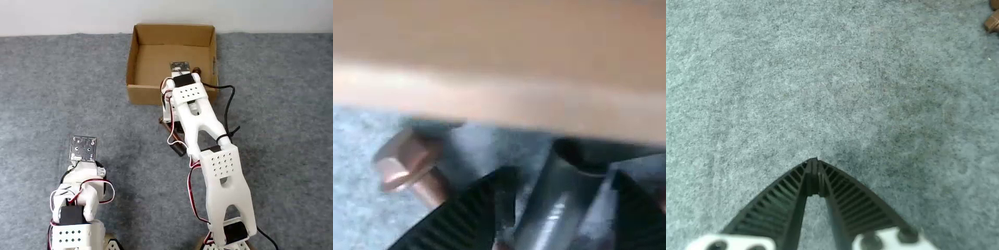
<question>Quick one: depth of the spot at column 631, row 222?</question>
<answer>9.7 cm.</answer>
<question>Camera-to-spot at column 518, row 173 range?</question>
<answer>11.5 cm.</answer>
<question>Could you work out the distance between the spot at column 452, row 181 and the grey sleeve near column 554, row 221?</question>
<answer>3.4 cm.</answer>
